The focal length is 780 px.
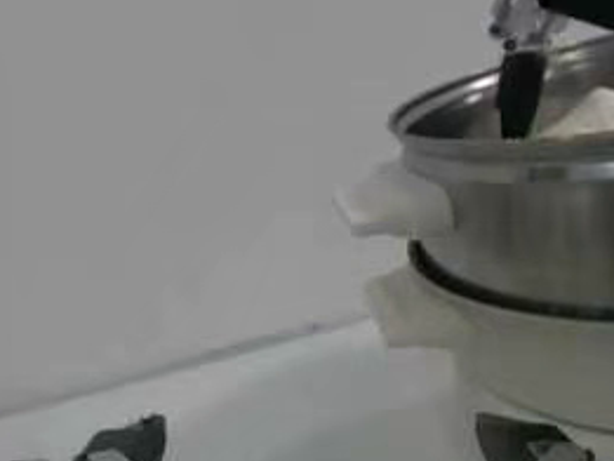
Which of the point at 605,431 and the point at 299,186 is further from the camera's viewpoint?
the point at 299,186

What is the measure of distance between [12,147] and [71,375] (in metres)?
0.214

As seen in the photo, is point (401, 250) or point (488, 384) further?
point (401, 250)

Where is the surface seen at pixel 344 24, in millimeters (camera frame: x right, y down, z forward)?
(31, -173, 658)

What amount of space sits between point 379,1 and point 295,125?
0.126 meters

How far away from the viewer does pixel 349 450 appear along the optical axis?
1.701ft

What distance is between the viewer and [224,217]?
0.687 meters

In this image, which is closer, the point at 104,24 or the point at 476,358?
the point at 476,358

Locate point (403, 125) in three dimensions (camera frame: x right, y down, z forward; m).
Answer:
(0.050, -0.054, 0.407)

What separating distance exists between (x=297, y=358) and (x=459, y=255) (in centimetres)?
35.3

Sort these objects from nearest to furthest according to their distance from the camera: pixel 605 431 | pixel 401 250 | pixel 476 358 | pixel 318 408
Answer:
pixel 605 431, pixel 476 358, pixel 318 408, pixel 401 250

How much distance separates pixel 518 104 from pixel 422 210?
3.79 inches

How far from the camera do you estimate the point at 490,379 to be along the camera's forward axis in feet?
1.172

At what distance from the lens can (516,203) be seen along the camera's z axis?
0.302m

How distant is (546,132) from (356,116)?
0.238 m

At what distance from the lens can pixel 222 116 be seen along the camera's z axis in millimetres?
665

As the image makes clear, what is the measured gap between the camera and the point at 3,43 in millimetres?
627

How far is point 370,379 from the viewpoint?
1.987ft

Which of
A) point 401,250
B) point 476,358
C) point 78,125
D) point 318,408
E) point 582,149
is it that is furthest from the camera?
point 401,250

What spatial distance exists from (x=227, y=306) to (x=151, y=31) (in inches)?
9.85

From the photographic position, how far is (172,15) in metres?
0.638

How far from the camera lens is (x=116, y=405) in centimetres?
66.4

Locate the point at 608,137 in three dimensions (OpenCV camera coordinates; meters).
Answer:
(0.104, -0.032, 0.270)
